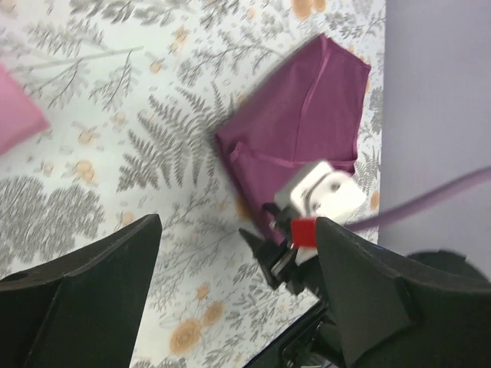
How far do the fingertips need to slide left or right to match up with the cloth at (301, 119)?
right 0.083m
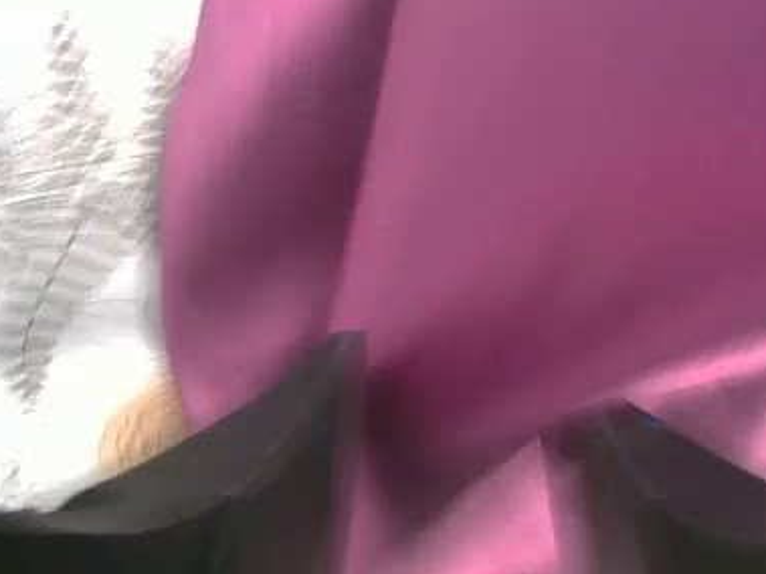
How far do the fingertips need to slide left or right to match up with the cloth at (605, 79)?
right 0.026m
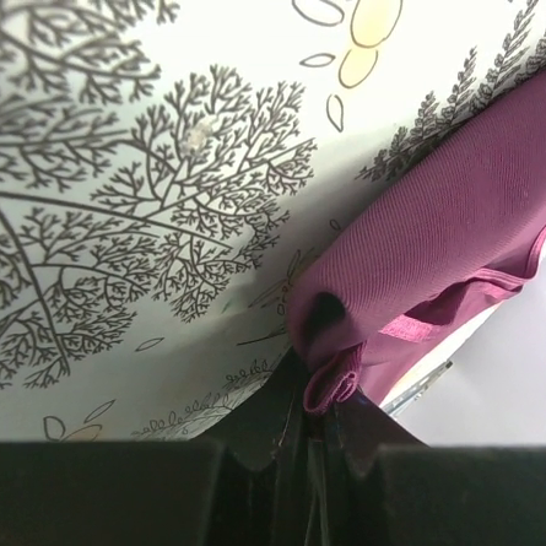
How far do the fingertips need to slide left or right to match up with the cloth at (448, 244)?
right 0.032m
